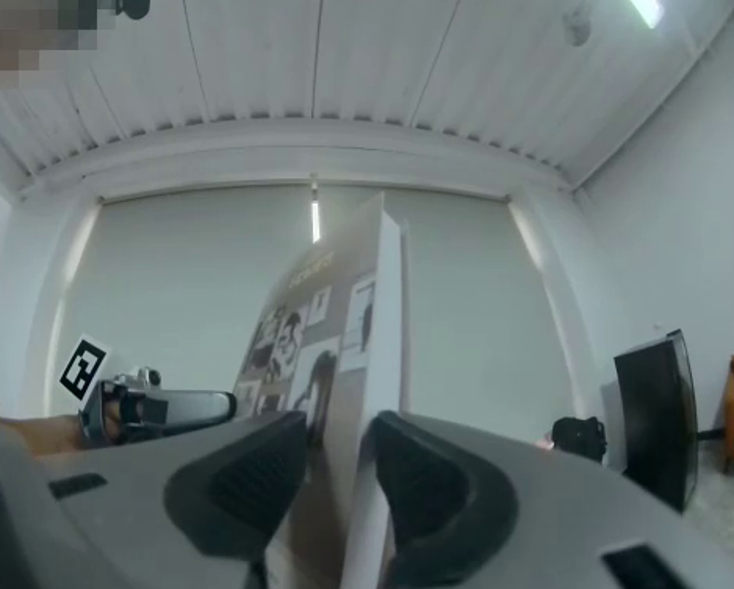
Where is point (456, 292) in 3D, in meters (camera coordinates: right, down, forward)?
(0.546, -0.014, 1.420)

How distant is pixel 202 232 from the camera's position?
1.201 meters

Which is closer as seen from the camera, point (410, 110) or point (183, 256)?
point (183, 256)

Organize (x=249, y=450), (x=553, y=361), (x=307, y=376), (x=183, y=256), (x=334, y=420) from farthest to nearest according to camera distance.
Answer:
1. (x=553, y=361)
2. (x=183, y=256)
3. (x=307, y=376)
4. (x=334, y=420)
5. (x=249, y=450)

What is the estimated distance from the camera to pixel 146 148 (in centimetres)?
102.3

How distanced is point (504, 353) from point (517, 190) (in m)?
1.497

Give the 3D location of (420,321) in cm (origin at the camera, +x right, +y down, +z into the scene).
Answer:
(29.1, 14.9, 128.2)

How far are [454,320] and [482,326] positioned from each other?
200 millimetres

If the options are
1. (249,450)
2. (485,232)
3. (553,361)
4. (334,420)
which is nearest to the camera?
(249,450)

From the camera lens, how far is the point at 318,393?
0.391 feet

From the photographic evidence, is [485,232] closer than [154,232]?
No

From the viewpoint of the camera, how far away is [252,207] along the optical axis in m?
1.345

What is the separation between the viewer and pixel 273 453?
0.250ft

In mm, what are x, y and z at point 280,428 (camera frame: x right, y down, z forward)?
(-34, 55, 85)

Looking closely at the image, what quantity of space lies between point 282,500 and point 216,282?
4.229 feet

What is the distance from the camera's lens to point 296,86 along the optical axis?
3.772 feet

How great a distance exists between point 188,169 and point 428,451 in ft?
6.181

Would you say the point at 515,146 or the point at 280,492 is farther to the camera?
the point at 515,146

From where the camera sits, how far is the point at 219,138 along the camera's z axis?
3.852ft

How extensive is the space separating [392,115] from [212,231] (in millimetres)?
1454

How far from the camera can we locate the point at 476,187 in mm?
1801

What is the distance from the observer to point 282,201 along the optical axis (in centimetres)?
141.1

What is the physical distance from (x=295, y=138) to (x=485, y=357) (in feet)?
5.852
